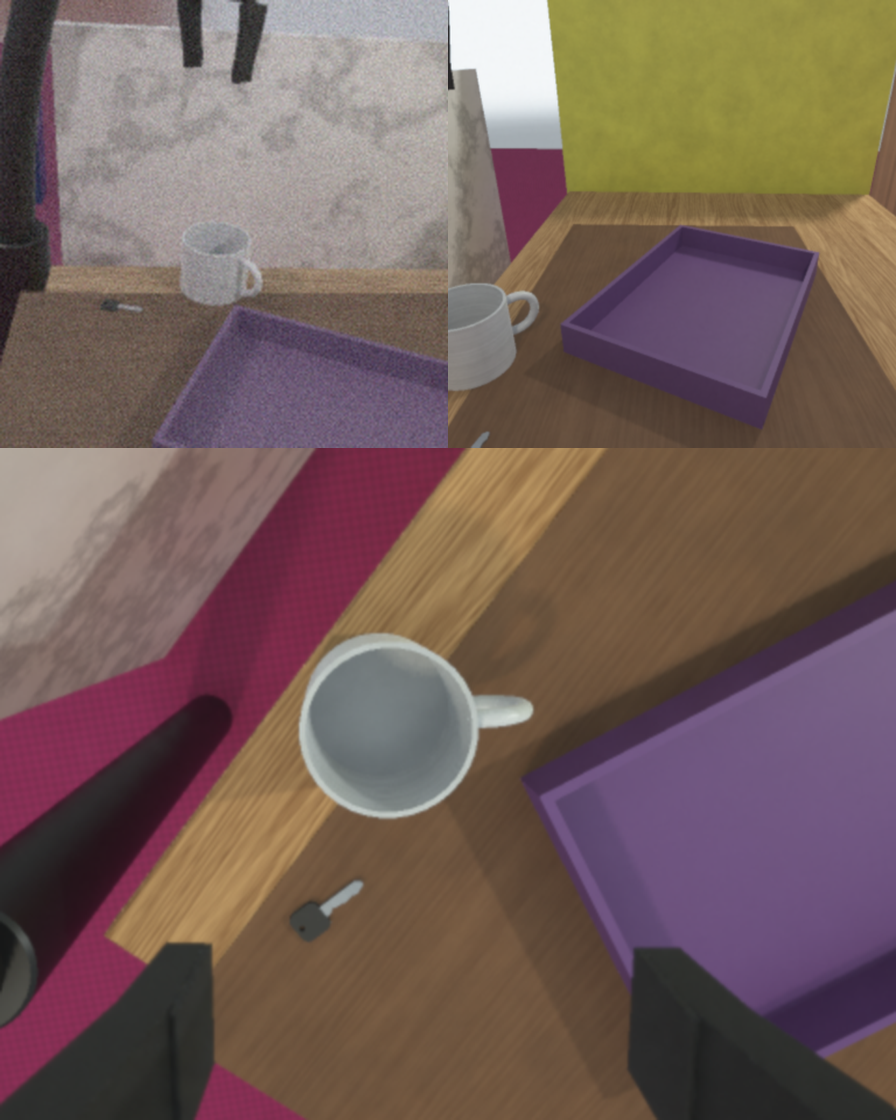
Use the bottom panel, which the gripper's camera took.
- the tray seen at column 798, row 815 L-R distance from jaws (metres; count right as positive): 0.27
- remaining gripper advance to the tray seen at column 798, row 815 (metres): 0.31
